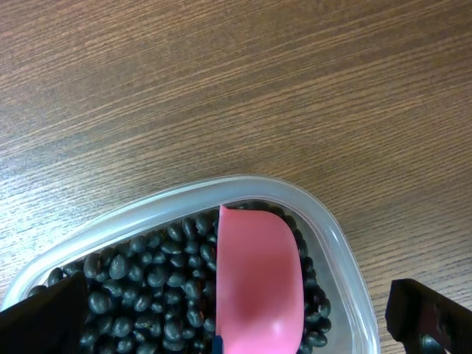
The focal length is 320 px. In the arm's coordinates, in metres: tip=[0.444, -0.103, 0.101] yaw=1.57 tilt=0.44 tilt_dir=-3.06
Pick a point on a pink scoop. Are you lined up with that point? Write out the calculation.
Pink scoop: pixel (260, 310)
Spot straight below the gripper: (245, 263)
Error right in the picture ≈ 0.006 m
Error up in the picture ≈ -0.018 m
Picture right, in the arm's axes = (cos(yaw), sin(yaw)) = (cos(1.57), sin(1.57)) = (0.001, 1.000)
Picture up, in the arm's axes = (-sin(yaw), cos(yaw)) = (-1.000, 0.001)
Move = error right × picture right + error up × picture up = 0.006 × (0.001, 1.000) + (-0.018) × (-1.000, 0.001) = (0.018, 0.006) m
New position = tip + move = (0.444, -0.103) + (0.018, 0.006) = (0.462, -0.097) m
Distance to move = √(0.018² + 0.006²) = 0.019 m
Lined up (within 0.02 m)? 0.019 < 0.02, so yes
